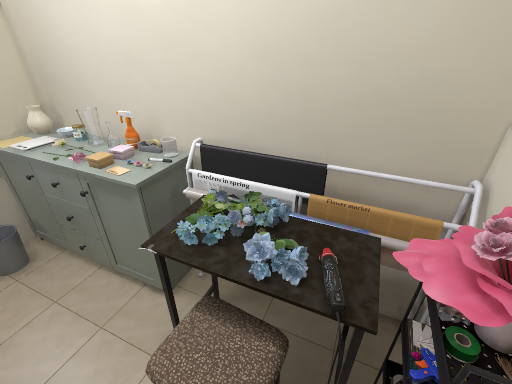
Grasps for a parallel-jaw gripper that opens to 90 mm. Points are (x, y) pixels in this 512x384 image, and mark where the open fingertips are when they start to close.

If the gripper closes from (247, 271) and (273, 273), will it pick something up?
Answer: Yes

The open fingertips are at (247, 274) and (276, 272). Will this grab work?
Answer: Yes

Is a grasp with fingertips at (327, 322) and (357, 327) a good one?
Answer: No

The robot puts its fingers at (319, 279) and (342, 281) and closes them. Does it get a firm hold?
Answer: Yes

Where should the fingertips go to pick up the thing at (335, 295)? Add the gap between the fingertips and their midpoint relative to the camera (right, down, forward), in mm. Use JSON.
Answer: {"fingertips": [[320, 283], [343, 286]], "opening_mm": 65, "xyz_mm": [224, 275, 764]}

